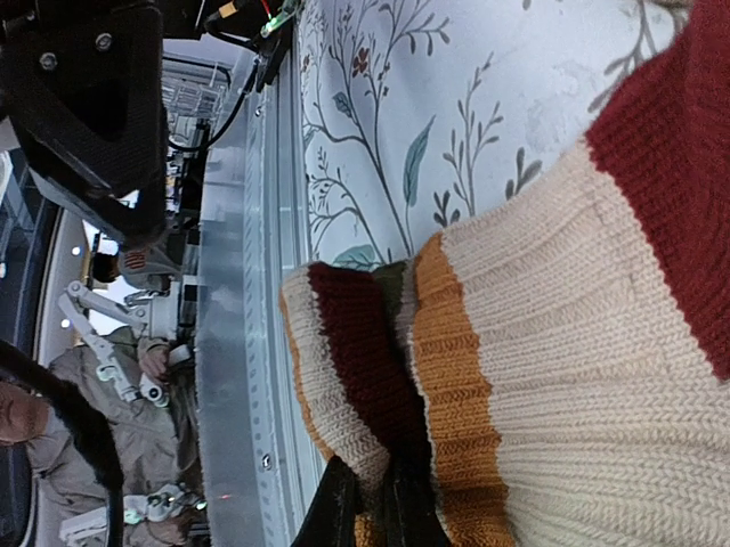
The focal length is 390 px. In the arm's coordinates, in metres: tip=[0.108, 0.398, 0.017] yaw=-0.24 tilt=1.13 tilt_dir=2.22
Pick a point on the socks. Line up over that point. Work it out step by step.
Socks: at (548, 342)
Where the gripper would land: (421, 457)
Gap right in the picture ≈ 0.047 m
Gap up in the picture ≈ 0.033 m
Picture right, in the arm's axes = (cos(yaw), sin(yaw)) = (cos(-0.24), sin(-0.24)) = (0.971, -0.238)
Picture up, in the arm's axes = (-sin(yaw), cos(yaw)) = (0.238, 0.971)
Move = gap right × picture right + gap up × picture up = 0.047 × (0.971, -0.238) + 0.033 × (0.238, 0.971) = (0.053, 0.021) m
Goal = tip + move = (0.108, 0.398) + (0.053, 0.021) = (0.161, 0.419) m
Distance to move = √(0.053² + 0.021²) = 0.057 m
Already lined up (within 0.02 m)? 0.057 ≥ 0.02, so no
